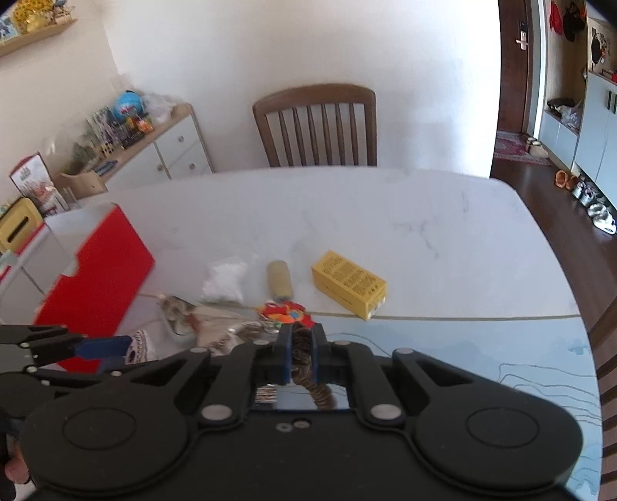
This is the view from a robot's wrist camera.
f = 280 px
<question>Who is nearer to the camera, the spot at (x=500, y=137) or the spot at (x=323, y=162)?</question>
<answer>The spot at (x=323, y=162).</answer>
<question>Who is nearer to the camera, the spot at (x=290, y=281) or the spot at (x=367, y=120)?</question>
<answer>The spot at (x=290, y=281).</answer>
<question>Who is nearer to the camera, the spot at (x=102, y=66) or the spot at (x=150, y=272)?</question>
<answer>The spot at (x=150, y=272).</answer>
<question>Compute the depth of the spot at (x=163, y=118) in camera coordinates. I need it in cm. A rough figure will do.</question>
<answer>About 101 centimeters.</answer>
